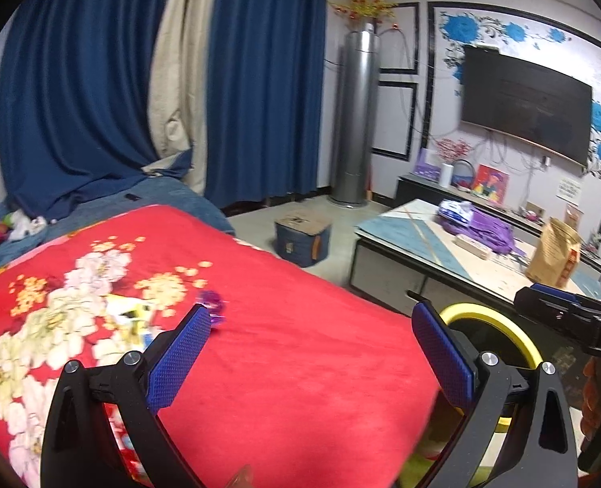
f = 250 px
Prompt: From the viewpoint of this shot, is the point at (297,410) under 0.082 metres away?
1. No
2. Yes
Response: 1. No

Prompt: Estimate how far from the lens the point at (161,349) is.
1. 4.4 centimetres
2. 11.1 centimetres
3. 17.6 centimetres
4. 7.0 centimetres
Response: 4. 7.0 centimetres

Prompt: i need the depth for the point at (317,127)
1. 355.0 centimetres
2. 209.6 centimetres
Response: 2. 209.6 centimetres

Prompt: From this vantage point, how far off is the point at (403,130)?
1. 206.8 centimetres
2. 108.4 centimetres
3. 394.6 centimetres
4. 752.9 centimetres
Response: 1. 206.8 centimetres

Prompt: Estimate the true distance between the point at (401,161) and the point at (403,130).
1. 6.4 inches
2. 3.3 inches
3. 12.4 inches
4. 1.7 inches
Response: 3. 12.4 inches

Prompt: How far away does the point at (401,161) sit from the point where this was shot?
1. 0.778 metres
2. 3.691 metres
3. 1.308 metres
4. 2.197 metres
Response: 4. 2.197 metres

